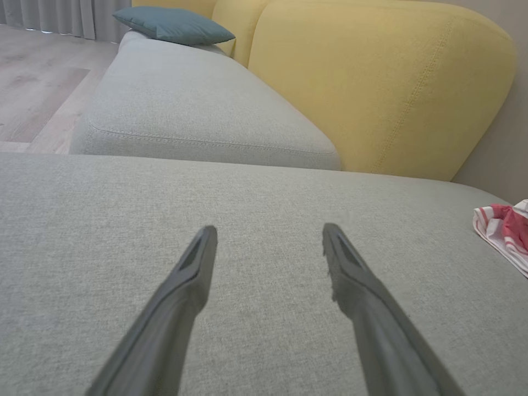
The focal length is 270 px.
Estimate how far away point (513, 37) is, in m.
0.62
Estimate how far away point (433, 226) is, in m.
0.33
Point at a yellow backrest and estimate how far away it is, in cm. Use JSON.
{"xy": [393, 69], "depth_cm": 56.2}
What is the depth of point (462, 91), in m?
0.54
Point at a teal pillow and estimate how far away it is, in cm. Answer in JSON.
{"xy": [173, 25], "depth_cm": 130.2}
